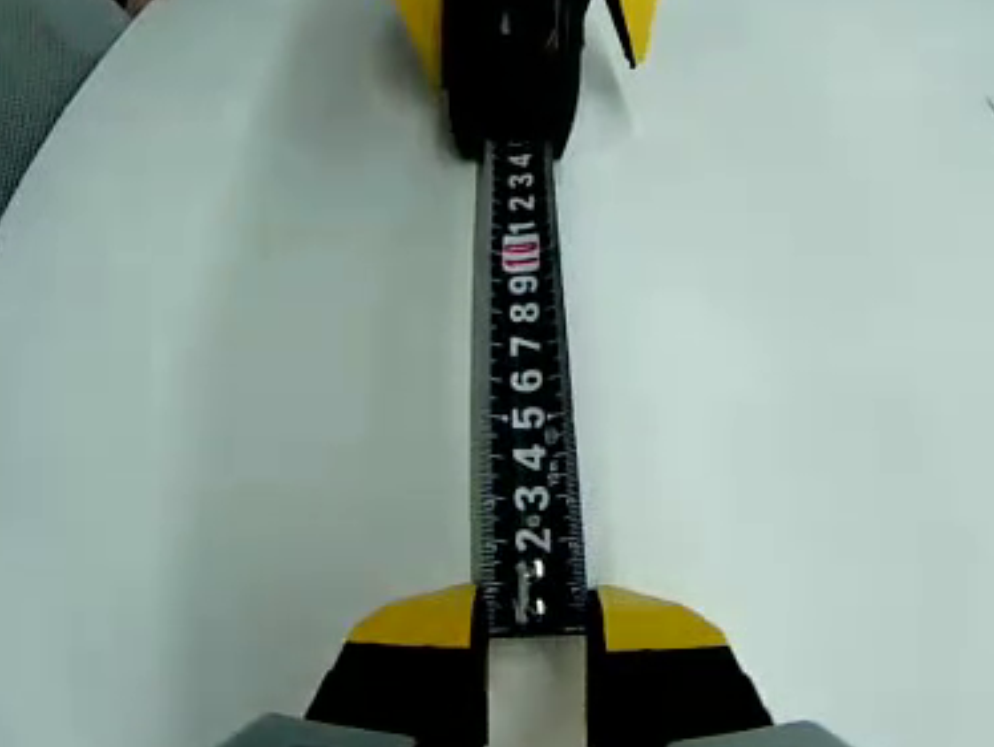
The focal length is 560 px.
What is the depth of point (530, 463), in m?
0.130
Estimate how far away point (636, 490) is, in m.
0.139
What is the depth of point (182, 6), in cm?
29.6
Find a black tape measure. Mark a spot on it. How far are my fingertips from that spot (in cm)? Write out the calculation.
Where the fingertips would meet: pixel (561, 585), depth ≈ 12.5 cm
Black tape measure: pixel (530, 554), depth ≈ 11.9 cm
Forward = object depth − fingertip depth = 11.9 − 12.5 = -0.6 cm
Right of the fingertips ≈ -0.7 cm
Down from the fingertips ≈ -1.1 cm
Total distance = √(forward² + right² + down²) = √((-0.6)² + (-0.7)² + (-1.1)²) = 1.4 cm
